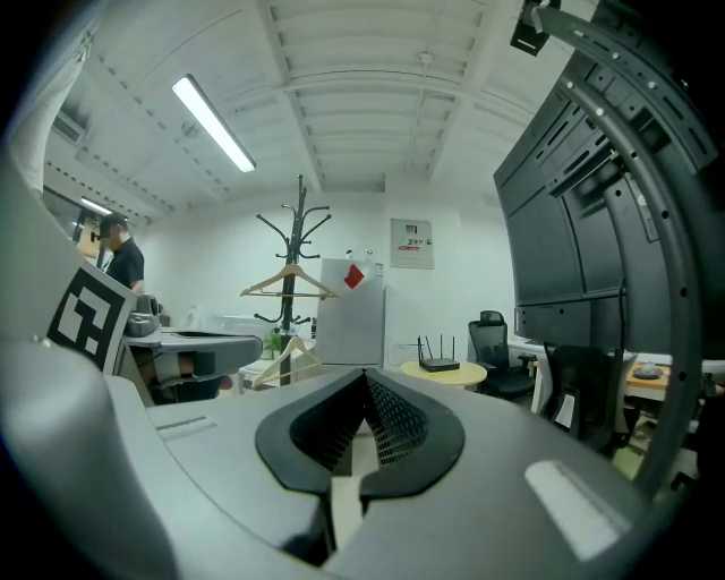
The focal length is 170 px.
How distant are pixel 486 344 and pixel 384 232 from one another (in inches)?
64.65

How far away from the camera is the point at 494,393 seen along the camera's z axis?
110.4cm

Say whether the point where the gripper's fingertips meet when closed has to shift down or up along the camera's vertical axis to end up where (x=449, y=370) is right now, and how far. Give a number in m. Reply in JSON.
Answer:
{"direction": "down", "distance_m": 0.484}

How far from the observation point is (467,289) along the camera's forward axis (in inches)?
66.88

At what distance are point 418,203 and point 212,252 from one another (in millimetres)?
2916

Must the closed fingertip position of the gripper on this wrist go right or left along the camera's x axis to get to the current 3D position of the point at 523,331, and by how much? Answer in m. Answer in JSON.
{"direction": "right", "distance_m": 0.499}

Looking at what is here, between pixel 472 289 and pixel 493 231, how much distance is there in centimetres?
95.0

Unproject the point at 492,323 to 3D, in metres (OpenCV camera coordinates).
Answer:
(1.364, 0.382, 1.597)

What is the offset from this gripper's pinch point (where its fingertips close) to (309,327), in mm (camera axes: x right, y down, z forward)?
(-611, 380, 1681)

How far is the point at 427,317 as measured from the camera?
165.1 centimetres

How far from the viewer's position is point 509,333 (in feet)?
5.750

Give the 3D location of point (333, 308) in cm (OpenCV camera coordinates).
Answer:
(-25.2, 15.7, 129.0)

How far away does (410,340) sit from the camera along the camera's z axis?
63.77 inches

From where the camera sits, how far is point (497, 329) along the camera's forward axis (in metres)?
1.585

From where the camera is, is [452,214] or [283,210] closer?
[452,214]

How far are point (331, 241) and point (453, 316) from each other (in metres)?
1.595

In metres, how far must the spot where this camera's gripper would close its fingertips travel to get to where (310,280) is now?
0.709

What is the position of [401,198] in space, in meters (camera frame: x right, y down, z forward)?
(0.413, -1.055, 1.862)

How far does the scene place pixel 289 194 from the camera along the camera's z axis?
2.108 meters

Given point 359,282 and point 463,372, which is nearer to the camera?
point 463,372

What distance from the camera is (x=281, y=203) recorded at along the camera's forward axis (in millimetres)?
2081

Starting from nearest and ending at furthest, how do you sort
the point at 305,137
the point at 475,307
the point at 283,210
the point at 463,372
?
the point at 463,372 → the point at 305,137 → the point at 475,307 → the point at 283,210

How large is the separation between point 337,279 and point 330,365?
667 mm

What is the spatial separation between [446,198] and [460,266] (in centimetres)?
87.6

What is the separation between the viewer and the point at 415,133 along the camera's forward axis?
135.3 centimetres

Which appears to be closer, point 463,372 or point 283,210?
point 463,372

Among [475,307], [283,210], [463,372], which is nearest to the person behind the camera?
[463,372]
